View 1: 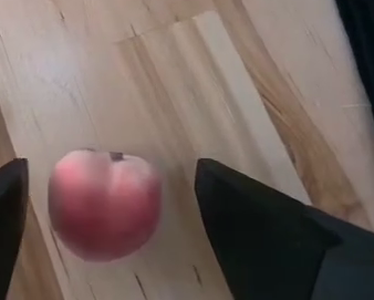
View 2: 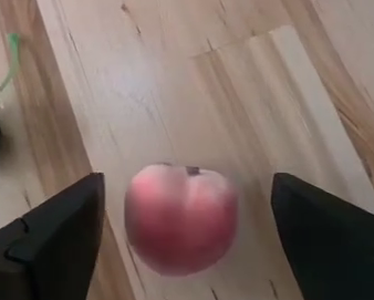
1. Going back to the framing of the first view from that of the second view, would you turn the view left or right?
right
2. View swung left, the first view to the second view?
yes
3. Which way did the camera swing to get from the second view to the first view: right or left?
right
